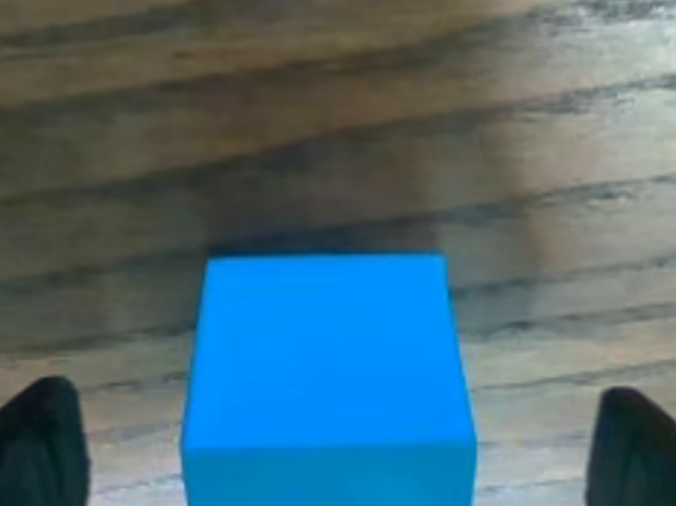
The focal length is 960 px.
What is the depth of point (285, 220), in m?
0.10
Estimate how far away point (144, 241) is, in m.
0.10
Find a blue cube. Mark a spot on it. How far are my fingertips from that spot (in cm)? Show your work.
Where the fingertips would meet: at (335, 435), depth ≈ 9.9 cm
Blue cube: at (326, 437), depth ≈ 8.0 cm
Forward = object depth - fingertip depth = 8.0 - 9.9 = -1.9 cm
Right of the fingertips ≈ -0.1 cm
Down from the fingertips ≈ -0.6 cm
Distance = √(forward² + right² + down²) = √((-1.9)² + (-0.1)² + (-0.6)²) = 2.0 cm
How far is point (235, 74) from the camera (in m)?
0.09
